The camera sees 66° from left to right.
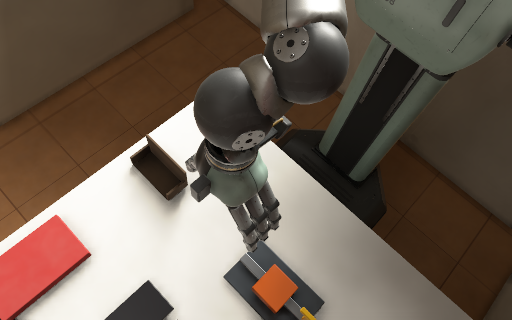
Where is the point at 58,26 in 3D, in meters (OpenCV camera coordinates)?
(-0.846, -0.572, 1.699)

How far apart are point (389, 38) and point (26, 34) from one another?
147.0 centimetres

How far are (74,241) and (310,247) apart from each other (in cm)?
47.9

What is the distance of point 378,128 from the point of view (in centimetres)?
128.2

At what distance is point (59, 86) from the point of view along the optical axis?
6.347 feet

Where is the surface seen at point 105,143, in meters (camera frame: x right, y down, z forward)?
(-0.701, -0.077, 1.847)

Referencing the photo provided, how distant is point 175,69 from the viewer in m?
2.082

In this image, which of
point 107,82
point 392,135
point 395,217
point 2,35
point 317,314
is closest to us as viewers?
point 317,314

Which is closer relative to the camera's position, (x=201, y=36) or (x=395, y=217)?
(x=395, y=217)

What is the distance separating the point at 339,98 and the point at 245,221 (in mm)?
1718

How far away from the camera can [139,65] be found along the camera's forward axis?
2.070m

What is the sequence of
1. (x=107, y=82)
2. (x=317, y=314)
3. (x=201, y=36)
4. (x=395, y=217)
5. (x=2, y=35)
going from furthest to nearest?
(x=201, y=36) → (x=107, y=82) → (x=395, y=217) → (x=2, y=35) → (x=317, y=314)

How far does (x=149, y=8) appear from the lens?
2029 millimetres

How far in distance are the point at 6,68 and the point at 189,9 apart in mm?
1024

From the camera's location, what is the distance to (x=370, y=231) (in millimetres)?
878

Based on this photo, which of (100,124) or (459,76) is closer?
(459,76)

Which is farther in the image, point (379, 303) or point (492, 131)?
point (492, 131)

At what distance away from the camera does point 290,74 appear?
0.320 meters

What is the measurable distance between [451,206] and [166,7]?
5.776ft

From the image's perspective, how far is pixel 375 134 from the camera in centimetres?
131.2

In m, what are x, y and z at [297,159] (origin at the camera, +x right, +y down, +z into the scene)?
(0.169, -0.002, 1.620)

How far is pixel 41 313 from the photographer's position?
0.738 m

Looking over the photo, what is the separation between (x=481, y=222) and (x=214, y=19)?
174.6cm
